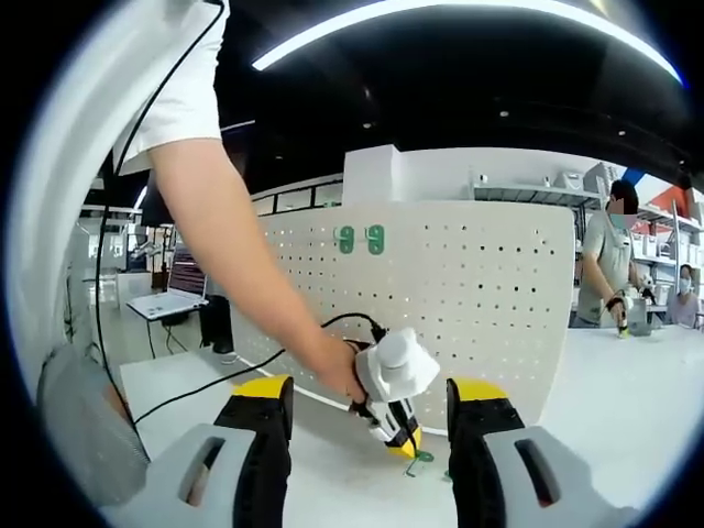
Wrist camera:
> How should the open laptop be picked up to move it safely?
Support its base with both hands.
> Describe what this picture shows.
A wide-angle view from a gripper shows a person's arm holding a white and black device with a cable over a white table, in front of a board full of holes, with other people and shelves in the background.
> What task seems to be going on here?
Someone seems to be using a hand-held gripper to pick up small green pieces by a pegboard.
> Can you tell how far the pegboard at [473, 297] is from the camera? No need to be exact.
I'd say 29 centimeters.
